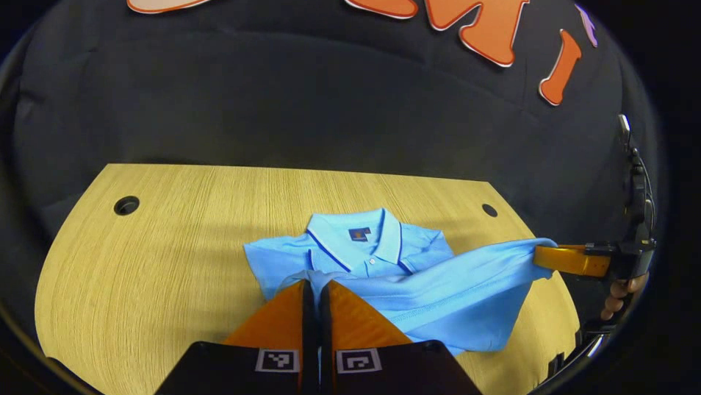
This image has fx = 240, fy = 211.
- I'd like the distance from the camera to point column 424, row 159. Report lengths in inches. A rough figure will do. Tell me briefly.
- Point column 424, row 159 sits 21 in from the camera.
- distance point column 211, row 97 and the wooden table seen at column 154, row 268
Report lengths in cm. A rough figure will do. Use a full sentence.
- The real-world distance between point column 211, row 97 and the wooden table seen at column 154, row 268 is approximately 32 cm.
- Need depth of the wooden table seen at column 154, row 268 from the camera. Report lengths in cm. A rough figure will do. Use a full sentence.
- In this image, the depth of the wooden table seen at column 154, row 268 is roughly 23 cm.
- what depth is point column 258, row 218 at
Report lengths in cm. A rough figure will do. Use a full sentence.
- In camera coordinates, point column 258, row 218 has a depth of 37 cm.
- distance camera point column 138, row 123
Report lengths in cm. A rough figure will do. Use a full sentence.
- Point column 138, row 123 lies at roughly 29 cm from the camera.
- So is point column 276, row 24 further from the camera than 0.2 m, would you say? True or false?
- true
